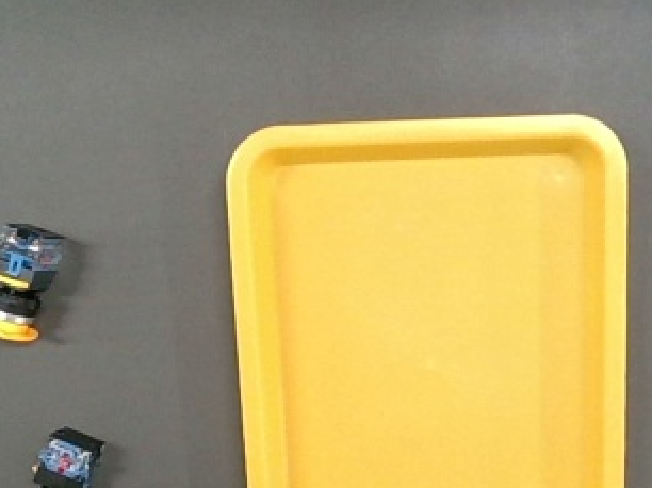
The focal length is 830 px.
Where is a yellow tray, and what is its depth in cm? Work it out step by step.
Location: (431, 267)
Opposite edges: (240, 364), (625, 352)
Size in pixels = √((625 − 240)² + (364 − 352)²) = 385 px
Actual size ≈ 26.5 cm
Distance from the camera = focal length × actual size / size in pixels = 830 × 26.5 / 385 = 57.1 cm
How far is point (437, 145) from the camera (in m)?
0.554
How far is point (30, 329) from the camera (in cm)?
58.6
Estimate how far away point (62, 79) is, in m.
0.574
